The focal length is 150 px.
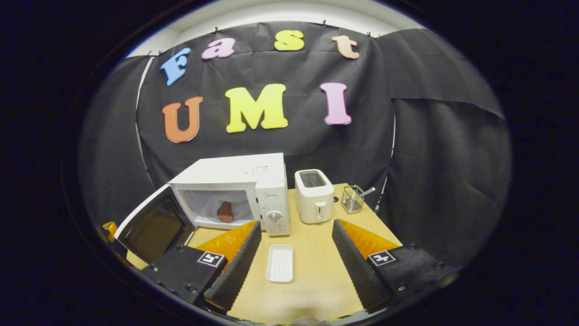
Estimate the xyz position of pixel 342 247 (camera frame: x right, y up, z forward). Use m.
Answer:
(0.044, -0.080, 0.101)

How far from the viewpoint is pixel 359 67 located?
642 millimetres

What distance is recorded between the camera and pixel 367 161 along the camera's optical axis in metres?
0.870

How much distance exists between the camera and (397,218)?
2.556 ft

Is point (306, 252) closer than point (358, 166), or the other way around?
point (306, 252)

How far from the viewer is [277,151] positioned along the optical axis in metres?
0.828

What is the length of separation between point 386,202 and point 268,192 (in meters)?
1.020

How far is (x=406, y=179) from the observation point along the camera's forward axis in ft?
2.348

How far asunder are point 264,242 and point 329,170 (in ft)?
2.038

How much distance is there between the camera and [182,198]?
0.395 meters

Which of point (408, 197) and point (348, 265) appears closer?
point (348, 265)

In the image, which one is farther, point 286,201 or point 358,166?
point 358,166

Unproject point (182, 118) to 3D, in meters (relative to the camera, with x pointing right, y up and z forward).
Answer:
(-0.680, 0.339, 0.654)

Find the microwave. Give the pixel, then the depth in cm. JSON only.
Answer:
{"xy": [235, 189], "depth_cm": 38.5}

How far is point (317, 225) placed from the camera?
50.2 cm

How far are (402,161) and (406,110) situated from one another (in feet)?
1.255

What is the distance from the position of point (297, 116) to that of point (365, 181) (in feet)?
2.229

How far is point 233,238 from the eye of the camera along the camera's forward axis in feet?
0.331
